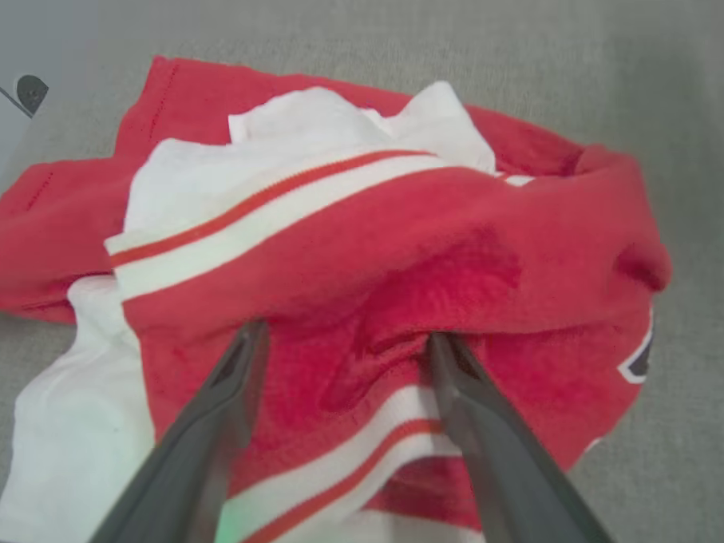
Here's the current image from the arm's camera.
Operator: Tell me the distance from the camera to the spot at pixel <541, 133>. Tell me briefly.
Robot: Maybe 0.175 m.
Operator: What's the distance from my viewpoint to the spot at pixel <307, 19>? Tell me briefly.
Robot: Depth: 0.239 m.
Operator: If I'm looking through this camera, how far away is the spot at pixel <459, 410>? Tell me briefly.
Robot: Maybe 0.080 m.
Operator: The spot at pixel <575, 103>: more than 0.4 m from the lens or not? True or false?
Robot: False.
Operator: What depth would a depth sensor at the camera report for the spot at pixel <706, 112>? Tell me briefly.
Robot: About 0.179 m from the camera.
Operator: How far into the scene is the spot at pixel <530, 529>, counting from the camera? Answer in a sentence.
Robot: It's 0.057 m away.
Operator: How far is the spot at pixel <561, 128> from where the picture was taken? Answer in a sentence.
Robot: The camera is 0.181 m from the spot at pixel <561, 128>.
